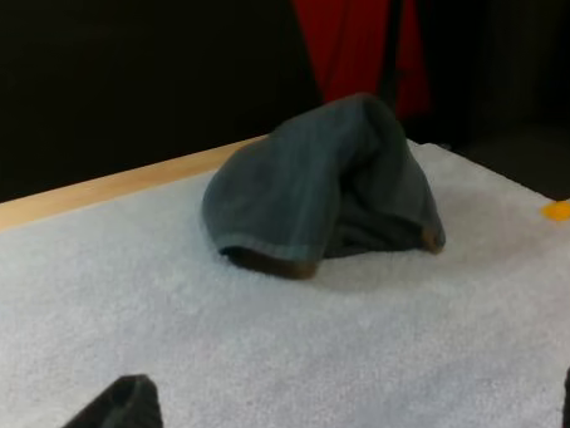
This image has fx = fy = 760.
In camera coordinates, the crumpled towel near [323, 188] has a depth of 676 mm.
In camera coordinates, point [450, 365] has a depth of 552 mm.
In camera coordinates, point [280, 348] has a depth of 576 mm.
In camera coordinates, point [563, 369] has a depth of 540 mm.
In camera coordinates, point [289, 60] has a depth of 1392 mm.
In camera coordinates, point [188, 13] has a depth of 1244 mm.
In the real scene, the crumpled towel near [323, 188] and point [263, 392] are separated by 211 mm, point to point.
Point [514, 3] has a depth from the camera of 1365 mm.
